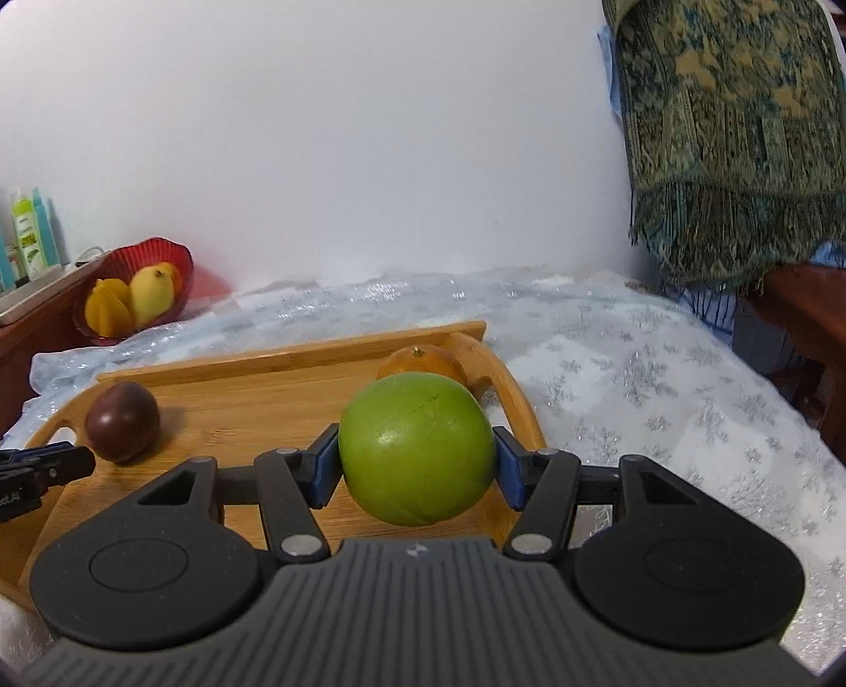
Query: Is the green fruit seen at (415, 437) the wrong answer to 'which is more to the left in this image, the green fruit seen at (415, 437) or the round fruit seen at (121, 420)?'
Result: yes
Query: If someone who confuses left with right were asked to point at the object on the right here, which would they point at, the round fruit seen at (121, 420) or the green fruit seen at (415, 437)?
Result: the round fruit
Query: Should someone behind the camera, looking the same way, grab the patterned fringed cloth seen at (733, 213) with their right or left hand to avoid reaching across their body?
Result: right
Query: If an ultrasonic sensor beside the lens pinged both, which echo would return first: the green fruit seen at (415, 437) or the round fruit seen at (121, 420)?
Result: the green fruit
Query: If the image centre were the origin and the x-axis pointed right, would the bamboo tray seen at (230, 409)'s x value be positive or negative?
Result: negative
